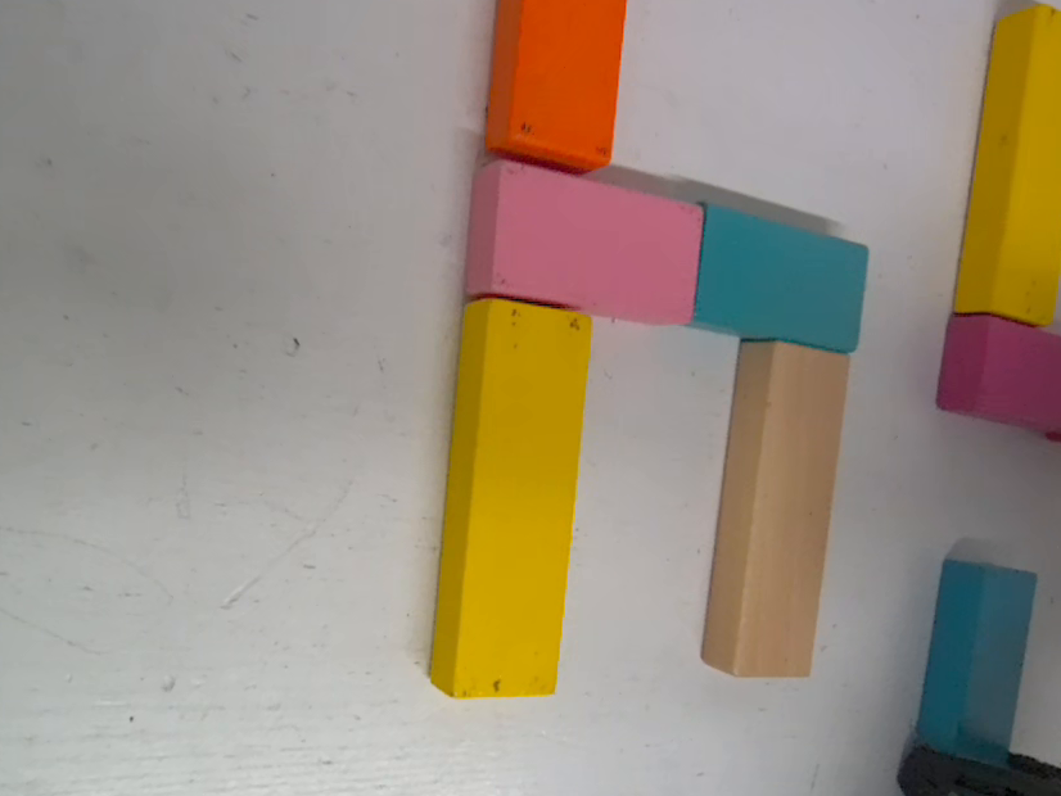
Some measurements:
gripper opening for the yellow bar at <527, 344> (mm) ... 31
object length the yellow bar at <527, 344> (mm) ... 88
depth of the yellow bar at <527, 344> (mm) ... 203
